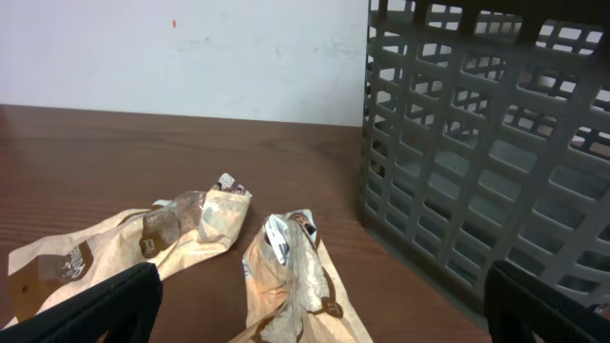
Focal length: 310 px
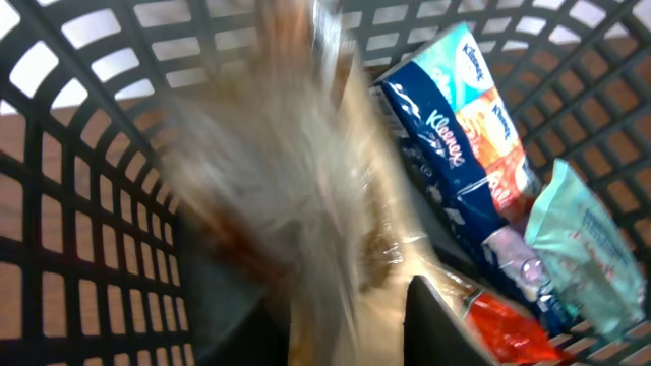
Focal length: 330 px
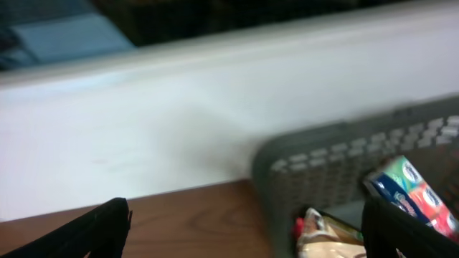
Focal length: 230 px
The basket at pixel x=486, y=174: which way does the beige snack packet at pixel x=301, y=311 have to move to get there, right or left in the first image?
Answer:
right
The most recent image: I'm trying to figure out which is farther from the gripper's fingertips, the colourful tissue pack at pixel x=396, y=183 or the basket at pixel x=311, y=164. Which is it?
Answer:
the colourful tissue pack
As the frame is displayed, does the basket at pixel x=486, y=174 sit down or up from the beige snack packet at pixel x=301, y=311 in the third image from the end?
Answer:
up
